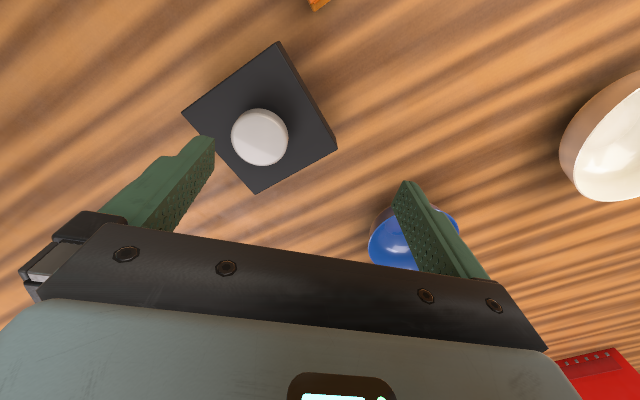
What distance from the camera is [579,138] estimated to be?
1.019 feet

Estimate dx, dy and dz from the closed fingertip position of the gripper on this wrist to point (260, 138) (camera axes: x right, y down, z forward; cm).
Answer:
(-5.8, -5.0, 11.5)

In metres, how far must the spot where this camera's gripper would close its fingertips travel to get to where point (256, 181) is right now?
0.196

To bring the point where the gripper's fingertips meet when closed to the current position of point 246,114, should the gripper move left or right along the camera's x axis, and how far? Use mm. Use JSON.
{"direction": "left", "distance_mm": 69}

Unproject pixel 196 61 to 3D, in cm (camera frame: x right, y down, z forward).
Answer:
(-14.8, -16.6, 30.3)

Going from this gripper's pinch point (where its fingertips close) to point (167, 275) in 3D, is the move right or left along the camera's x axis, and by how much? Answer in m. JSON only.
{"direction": "left", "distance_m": 0.026}

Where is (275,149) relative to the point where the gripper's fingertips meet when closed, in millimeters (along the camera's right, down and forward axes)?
(-43, -40, 123)

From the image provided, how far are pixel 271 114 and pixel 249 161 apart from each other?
57 mm

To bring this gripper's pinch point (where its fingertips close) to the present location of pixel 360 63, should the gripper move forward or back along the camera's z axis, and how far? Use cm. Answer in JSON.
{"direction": "forward", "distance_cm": 15.8}

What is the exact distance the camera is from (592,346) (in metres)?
0.760

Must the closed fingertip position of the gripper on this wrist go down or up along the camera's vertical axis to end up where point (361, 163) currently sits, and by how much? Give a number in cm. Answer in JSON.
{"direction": "up", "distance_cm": 4.1}

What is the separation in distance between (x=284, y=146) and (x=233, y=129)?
55 millimetres

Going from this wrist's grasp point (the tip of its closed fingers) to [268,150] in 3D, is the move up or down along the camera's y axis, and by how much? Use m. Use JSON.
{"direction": "up", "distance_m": 0.039}

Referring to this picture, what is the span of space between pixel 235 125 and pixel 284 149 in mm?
55

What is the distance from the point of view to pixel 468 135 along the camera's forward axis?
0.367 m

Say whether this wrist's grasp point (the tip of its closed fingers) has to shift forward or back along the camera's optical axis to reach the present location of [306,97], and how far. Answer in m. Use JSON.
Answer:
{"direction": "forward", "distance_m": 0.122}

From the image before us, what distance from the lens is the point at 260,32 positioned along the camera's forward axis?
289 millimetres

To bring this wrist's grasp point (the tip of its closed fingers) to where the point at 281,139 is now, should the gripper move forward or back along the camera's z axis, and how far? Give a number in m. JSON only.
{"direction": "forward", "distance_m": 0.117}

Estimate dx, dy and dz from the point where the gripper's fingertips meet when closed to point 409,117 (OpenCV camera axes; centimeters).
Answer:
(12.9, -9.9, 19.7)

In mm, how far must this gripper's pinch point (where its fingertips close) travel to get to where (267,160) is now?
143
